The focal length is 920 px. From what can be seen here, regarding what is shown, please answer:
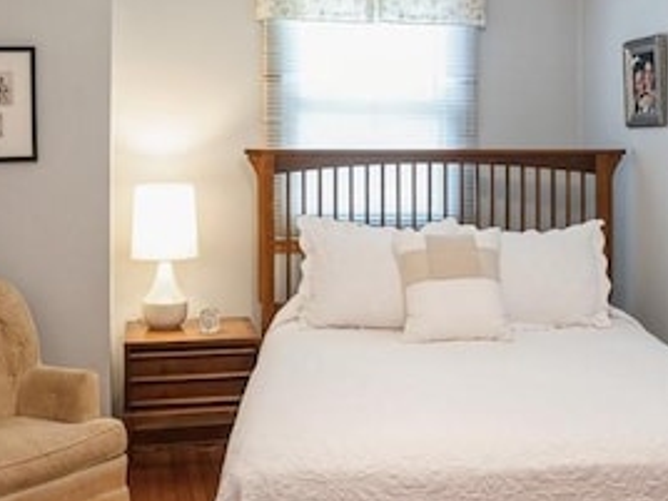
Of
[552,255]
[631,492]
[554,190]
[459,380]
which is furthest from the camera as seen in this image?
[554,190]

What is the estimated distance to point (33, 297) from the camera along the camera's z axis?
3.65m

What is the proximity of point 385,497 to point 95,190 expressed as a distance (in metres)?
1.96

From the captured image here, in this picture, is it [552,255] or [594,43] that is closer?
[552,255]

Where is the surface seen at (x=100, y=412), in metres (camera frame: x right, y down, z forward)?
(-0.87, 0.60, 3.60)

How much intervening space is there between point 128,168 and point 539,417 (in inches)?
94.9

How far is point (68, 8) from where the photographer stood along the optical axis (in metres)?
3.53

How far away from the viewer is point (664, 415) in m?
2.39

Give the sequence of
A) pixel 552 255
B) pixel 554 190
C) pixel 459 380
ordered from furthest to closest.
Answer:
pixel 554 190
pixel 552 255
pixel 459 380

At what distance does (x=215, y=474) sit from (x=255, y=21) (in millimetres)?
2003

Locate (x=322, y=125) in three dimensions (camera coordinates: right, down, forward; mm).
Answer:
(-52, -597, 4319)

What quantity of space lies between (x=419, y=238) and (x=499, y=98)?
133cm

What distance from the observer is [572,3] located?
4.60 metres

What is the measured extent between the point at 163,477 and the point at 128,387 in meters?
0.42

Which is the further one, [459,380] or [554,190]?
[554,190]

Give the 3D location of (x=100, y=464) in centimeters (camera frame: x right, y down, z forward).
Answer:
(-76, 68, 314)

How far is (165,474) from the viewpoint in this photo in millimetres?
3962

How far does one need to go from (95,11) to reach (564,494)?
2.49 meters

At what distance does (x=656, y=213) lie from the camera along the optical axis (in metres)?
4.06

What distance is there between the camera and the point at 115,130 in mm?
4115

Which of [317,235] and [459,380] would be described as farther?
[317,235]

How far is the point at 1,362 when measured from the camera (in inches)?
134

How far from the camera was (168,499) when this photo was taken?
3688 mm
